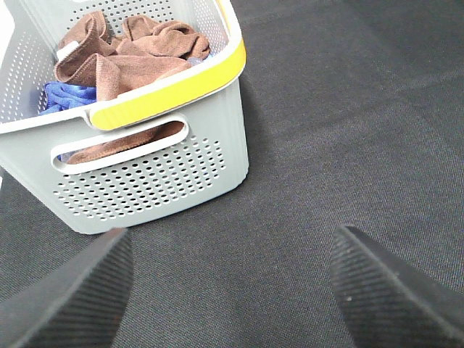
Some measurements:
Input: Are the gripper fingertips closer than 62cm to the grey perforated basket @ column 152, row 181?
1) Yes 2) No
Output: 1
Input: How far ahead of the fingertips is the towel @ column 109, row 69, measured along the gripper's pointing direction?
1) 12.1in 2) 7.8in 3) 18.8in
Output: 1
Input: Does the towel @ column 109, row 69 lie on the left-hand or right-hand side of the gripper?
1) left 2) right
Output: 1
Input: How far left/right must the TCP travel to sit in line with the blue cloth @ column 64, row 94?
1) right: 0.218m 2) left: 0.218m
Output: 2
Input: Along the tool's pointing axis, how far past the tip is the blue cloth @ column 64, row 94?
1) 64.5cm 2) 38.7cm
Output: 2
